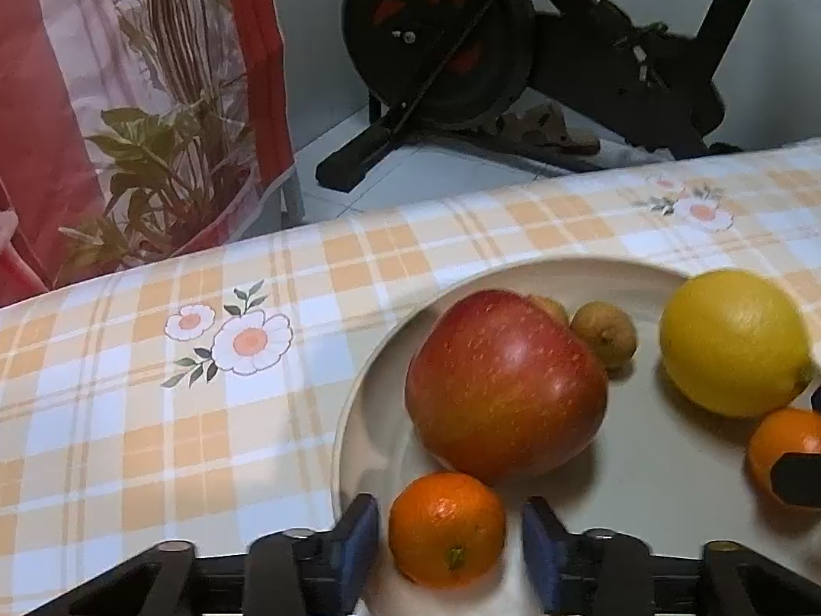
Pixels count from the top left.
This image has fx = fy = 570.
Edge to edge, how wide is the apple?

roughly 6.0 centimeters

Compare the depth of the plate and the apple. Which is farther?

the plate

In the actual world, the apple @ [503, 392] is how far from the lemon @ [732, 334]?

roughly 8.8 centimeters

